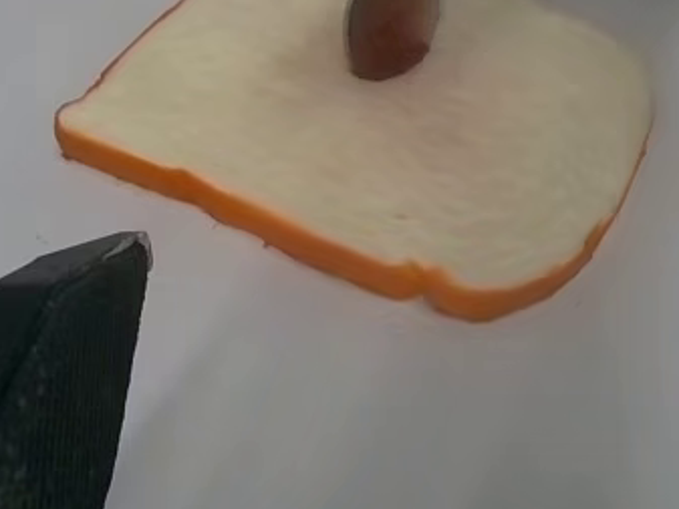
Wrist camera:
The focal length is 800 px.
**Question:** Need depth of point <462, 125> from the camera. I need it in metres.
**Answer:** around 0.212 metres

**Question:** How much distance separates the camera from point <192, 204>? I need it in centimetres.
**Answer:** around 20.8 centimetres

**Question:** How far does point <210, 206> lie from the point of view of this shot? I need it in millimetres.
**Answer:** around 204 millimetres

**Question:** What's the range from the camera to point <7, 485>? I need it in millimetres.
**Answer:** around 65 millimetres

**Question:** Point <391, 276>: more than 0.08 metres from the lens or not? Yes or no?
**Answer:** yes

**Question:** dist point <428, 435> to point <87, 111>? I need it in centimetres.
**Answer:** around 12.5 centimetres

